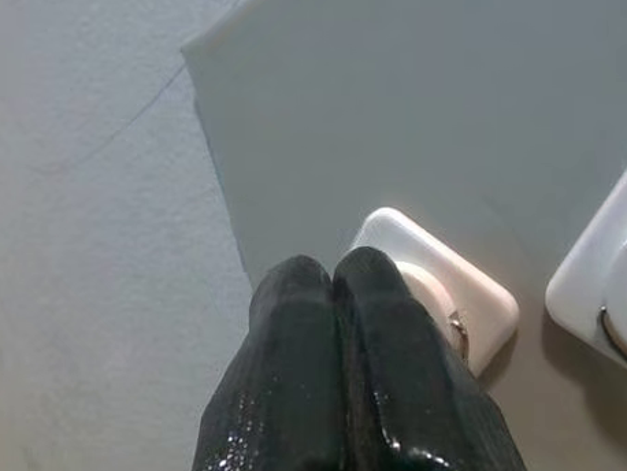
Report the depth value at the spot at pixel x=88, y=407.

28.5 cm.

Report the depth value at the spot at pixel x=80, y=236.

25.2 cm.

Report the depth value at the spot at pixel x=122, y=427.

26.5 cm.

